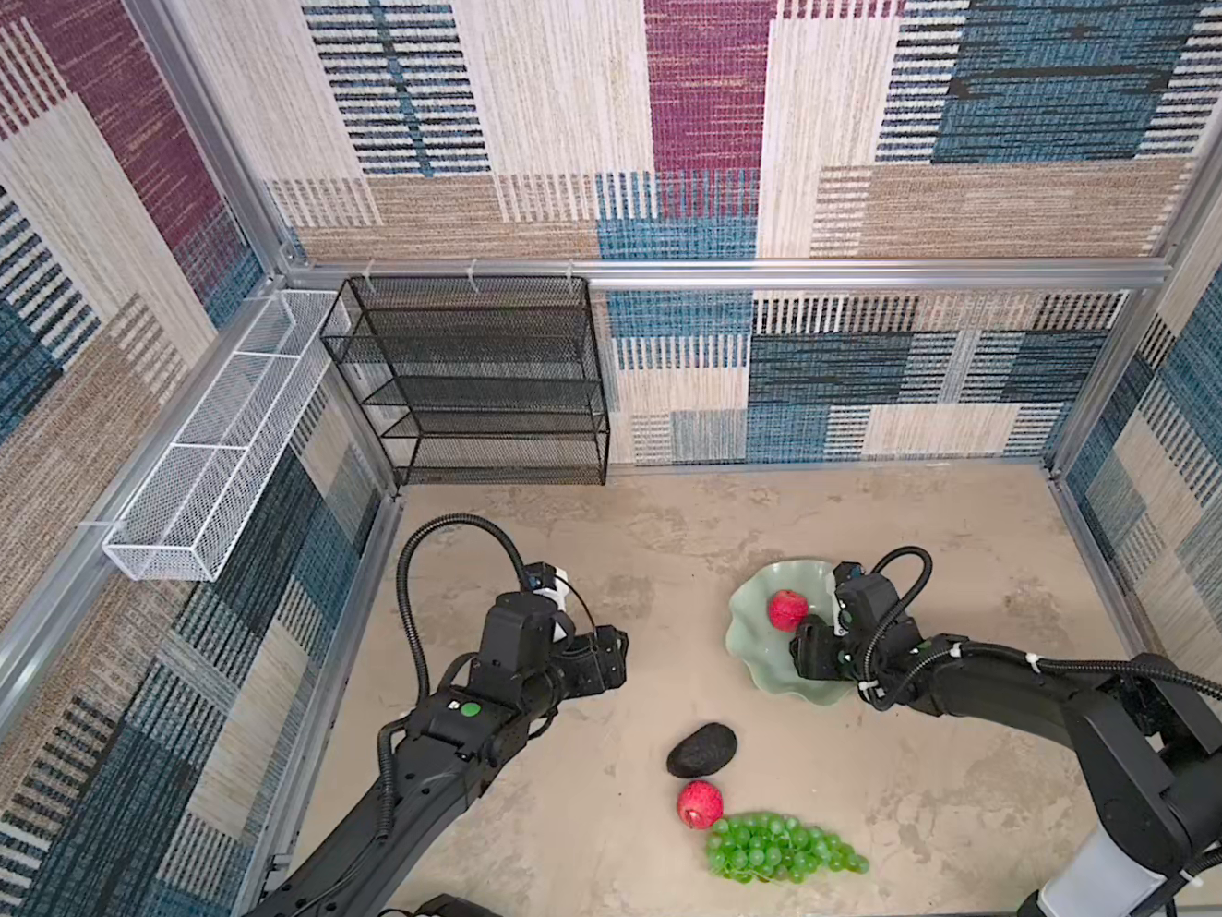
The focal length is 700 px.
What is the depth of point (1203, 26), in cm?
76.7
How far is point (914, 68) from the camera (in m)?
0.79
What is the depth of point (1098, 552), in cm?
116.5
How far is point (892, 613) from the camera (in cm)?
75.1
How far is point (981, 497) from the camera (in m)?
1.19
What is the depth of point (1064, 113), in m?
0.83
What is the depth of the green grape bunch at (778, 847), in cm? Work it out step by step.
Opposite edges: (705, 847), (850, 847)
Actual span ≈ 17.1 cm
Span in pixels = 850 - 705 = 145 px
Depth = focal length * actual span / span in pixels = 700 * 17.1 / 145 = 82.6 cm
